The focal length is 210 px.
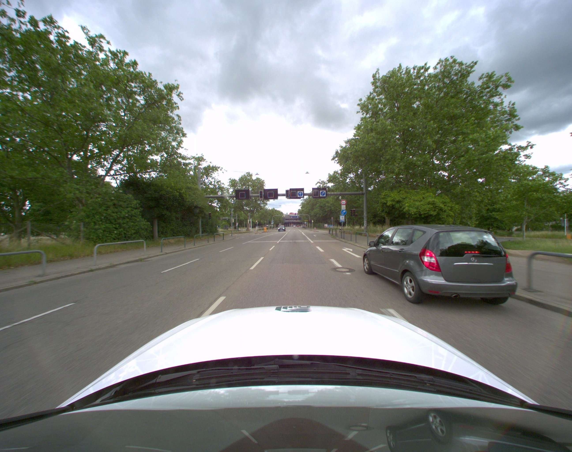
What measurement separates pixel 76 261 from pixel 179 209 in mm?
10464

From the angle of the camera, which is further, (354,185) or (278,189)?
(354,185)

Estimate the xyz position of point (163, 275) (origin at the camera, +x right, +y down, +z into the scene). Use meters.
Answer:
(-4.14, 1.64, 6.99)

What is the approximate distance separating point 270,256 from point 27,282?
319 inches

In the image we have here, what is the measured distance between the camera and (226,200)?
33.7 m

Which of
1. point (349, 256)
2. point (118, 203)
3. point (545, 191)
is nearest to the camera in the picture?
point (349, 256)

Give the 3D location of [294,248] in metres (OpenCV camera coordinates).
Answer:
(0.32, 1.56, 14.05)

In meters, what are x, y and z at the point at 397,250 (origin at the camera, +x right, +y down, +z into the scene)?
(2.39, 0.57, 4.75)

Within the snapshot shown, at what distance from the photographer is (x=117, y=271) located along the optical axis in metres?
8.12

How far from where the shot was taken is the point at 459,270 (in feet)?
11.3

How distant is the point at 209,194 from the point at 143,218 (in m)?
12.3

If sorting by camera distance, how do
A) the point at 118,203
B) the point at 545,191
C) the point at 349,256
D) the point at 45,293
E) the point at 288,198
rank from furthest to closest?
the point at 545,191, the point at 288,198, the point at 118,203, the point at 349,256, the point at 45,293

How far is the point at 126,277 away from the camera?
277 inches

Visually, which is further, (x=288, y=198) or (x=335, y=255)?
(x=288, y=198)

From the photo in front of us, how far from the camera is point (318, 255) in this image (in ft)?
36.0

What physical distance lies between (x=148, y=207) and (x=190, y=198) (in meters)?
4.68

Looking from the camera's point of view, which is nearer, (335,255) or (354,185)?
(335,255)

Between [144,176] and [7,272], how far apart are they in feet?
42.4

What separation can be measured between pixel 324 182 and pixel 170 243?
91.5 ft

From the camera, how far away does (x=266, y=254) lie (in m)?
11.2

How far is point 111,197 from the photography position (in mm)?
14869

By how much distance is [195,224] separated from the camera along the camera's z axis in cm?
2612

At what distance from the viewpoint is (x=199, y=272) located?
7.20 meters
